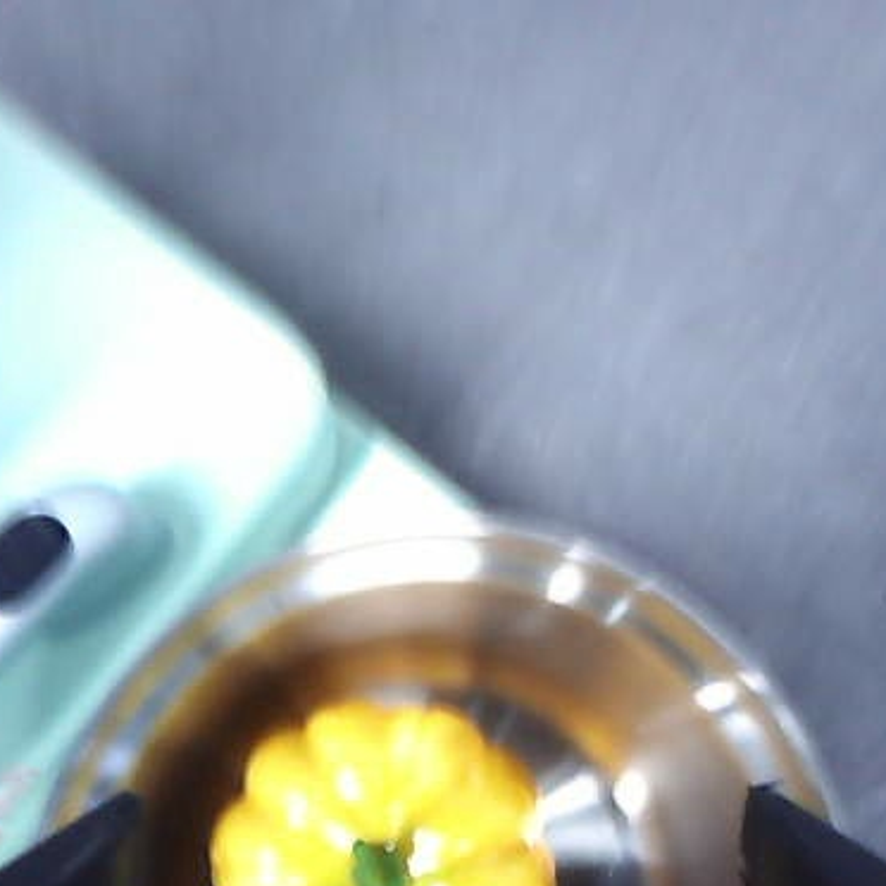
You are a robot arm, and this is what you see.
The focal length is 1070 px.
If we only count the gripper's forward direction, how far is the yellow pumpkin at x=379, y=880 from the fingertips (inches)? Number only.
3.4
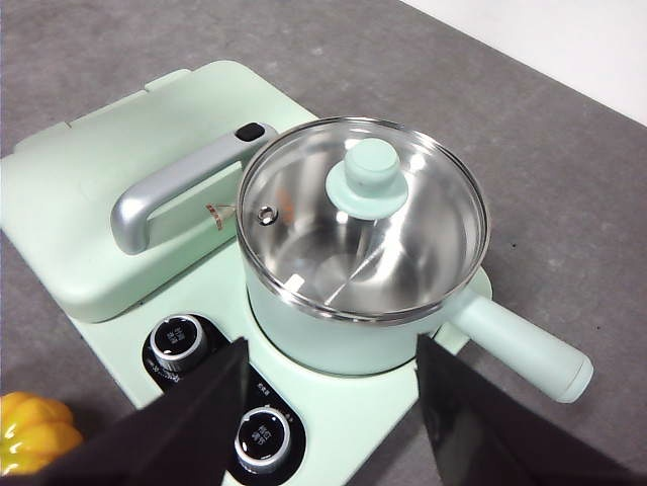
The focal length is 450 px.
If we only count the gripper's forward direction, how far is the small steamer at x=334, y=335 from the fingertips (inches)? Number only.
4.7
